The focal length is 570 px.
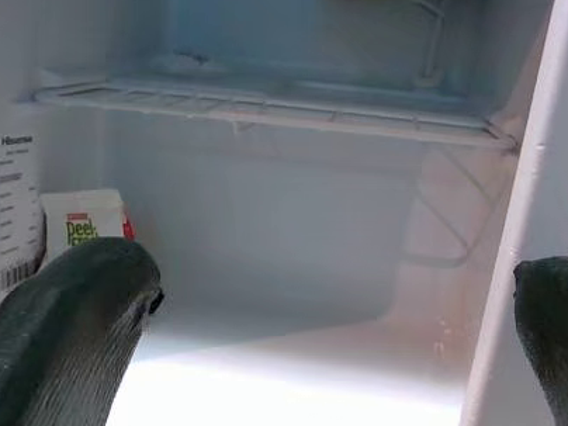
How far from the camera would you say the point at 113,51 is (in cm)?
50.5

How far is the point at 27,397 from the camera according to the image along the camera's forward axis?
60 millimetres

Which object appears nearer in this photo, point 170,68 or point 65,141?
point 65,141

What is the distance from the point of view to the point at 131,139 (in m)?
0.483

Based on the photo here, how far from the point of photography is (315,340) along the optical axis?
1.536 ft

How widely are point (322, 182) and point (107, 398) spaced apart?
40.1cm

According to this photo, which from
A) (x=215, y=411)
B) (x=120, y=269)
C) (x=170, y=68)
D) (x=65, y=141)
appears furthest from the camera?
(x=170, y=68)

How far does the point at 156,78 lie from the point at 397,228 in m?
0.248

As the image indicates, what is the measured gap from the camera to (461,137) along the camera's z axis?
412 millimetres

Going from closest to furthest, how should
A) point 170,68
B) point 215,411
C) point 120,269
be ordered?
1. point 120,269
2. point 215,411
3. point 170,68

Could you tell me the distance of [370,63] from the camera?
0.581m

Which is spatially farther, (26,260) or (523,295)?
(26,260)

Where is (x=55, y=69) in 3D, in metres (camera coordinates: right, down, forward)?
(-0.172, -0.108, 0.428)

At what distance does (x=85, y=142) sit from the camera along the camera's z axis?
0.474 metres

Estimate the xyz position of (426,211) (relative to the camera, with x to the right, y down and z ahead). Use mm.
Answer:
(117, -1, 471)

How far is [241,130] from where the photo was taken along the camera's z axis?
470mm

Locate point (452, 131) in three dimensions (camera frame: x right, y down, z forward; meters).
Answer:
(0.126, -0.061, 0.430)

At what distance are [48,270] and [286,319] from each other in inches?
16.66

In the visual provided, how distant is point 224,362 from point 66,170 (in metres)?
0.196

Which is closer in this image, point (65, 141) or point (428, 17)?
point (65, 141)

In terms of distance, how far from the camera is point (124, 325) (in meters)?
0.087

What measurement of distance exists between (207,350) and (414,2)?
0.378 meters

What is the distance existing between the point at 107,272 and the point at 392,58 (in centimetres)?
53.5
